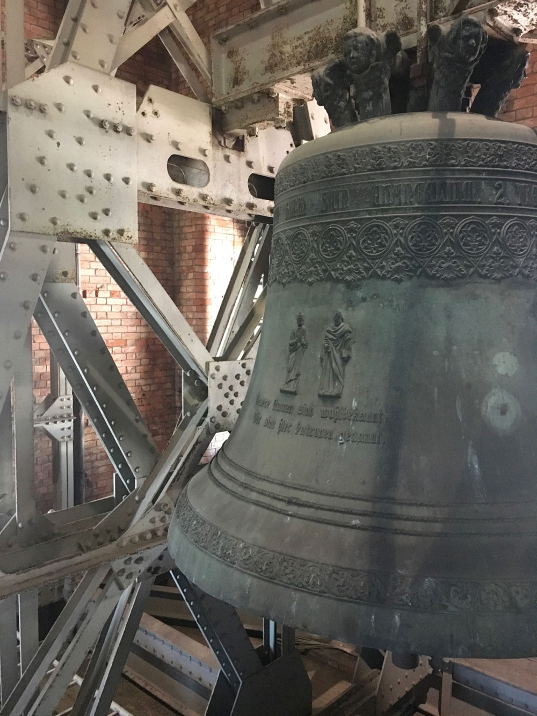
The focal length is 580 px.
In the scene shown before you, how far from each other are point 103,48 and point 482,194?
1741mm

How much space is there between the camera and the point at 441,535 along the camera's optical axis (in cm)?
104

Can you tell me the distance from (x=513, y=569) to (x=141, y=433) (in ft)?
6.33

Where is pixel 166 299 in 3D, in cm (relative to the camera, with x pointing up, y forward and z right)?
(26, 258, -45)

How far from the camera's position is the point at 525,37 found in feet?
5.31

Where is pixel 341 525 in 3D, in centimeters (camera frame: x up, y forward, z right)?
(-32, 110, 14)

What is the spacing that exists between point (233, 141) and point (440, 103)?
165 centimetres

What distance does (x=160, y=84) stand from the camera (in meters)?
7.06

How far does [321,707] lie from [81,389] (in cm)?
249

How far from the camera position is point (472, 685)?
3.31 meters

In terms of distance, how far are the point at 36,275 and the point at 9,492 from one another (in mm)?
1233

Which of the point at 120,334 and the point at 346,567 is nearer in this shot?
the point at 346,567

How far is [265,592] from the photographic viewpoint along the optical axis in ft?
3.61

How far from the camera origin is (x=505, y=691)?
3166 mm

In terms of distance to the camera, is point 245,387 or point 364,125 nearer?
point 364,125

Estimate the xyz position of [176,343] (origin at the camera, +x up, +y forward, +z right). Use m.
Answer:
(0.07, 2.66, -0.42)

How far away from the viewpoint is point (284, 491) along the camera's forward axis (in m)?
1.22

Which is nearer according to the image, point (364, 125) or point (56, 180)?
point (364, 125)

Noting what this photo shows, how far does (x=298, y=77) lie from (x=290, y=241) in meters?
1.13

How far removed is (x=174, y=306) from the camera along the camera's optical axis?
2637 millimetres

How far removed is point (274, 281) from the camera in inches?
60.3

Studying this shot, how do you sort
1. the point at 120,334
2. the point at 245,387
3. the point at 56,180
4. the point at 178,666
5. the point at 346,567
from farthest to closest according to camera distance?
1. the point at 120,334
2. the point at 178,666
3. the point at 245,387
4. the point at 56,180
5. the point at 346,567

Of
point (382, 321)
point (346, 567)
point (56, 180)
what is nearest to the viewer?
point (346, 567)
